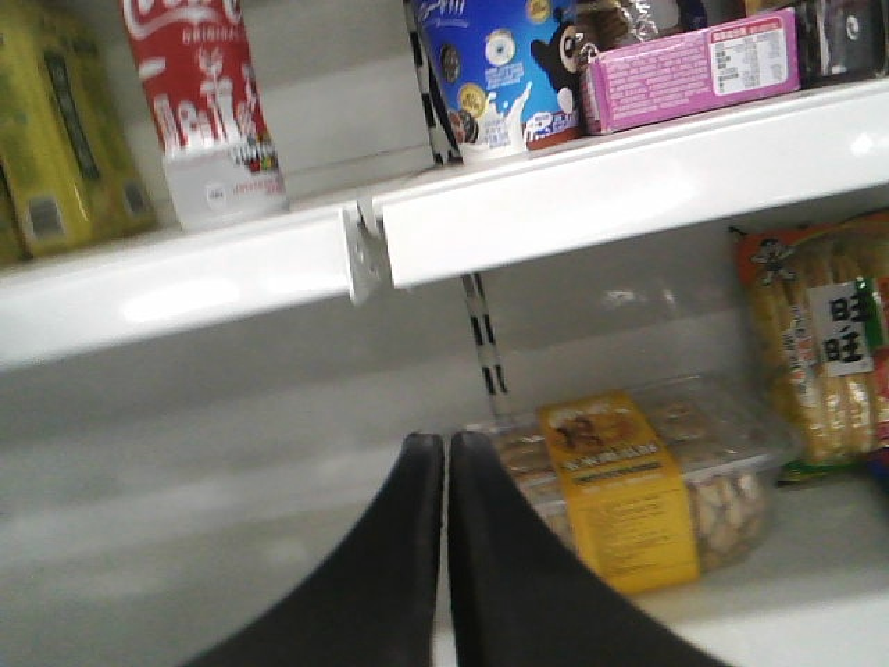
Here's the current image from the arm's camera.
The camera sees the yellow label at 625,487 at a depth of 423 millimetres.
Relative to where the gripper currently aims, the yellow label at 625,487 lies 113 millimetres to the right and 182 millimetres down.
